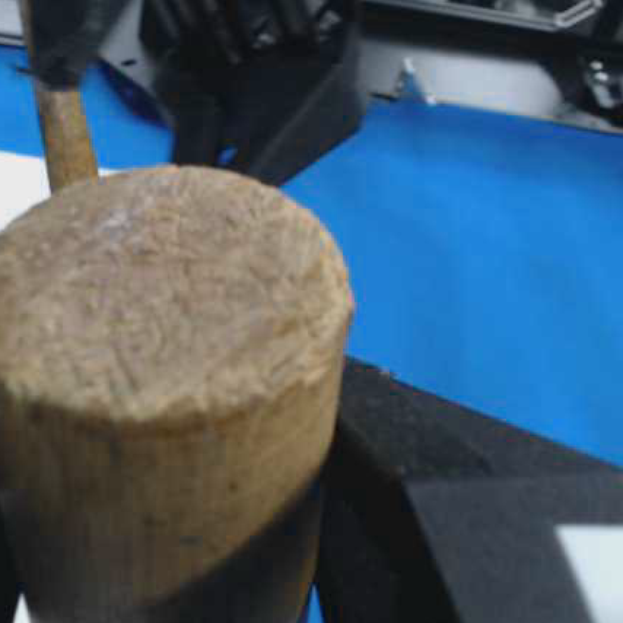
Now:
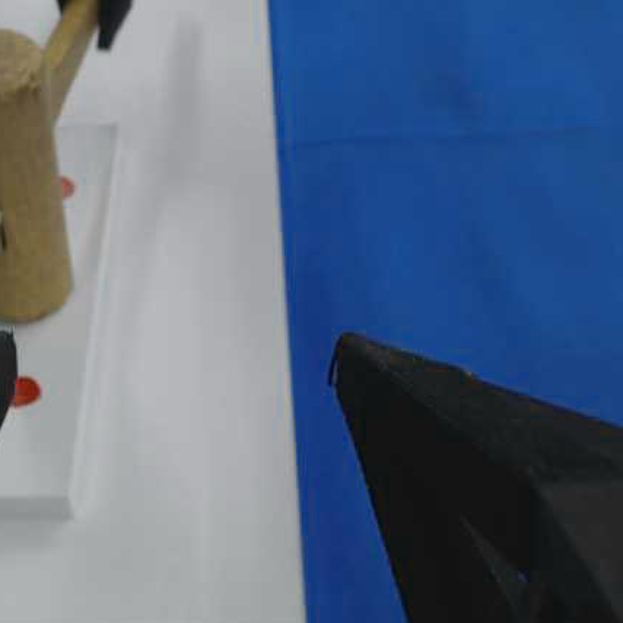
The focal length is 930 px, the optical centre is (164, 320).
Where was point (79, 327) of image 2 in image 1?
out of view
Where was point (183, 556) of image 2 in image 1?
out of view
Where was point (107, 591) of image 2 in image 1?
out of view
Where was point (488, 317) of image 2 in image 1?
out of view
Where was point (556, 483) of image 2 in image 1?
on the gripper
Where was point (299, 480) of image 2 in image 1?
out of view
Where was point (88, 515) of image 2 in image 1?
out of view
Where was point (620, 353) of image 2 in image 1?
out of view
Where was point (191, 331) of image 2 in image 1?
out of view
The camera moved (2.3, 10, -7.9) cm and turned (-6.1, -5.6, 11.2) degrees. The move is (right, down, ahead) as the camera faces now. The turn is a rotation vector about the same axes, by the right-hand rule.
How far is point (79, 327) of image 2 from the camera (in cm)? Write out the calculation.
In image 1: out of view, so can't triangulate
Depth ≈ 40.0 cm
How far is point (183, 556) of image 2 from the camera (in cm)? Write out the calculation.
In image 1: out of view, so can't triangulate
Depth ≈ 34.6 cm
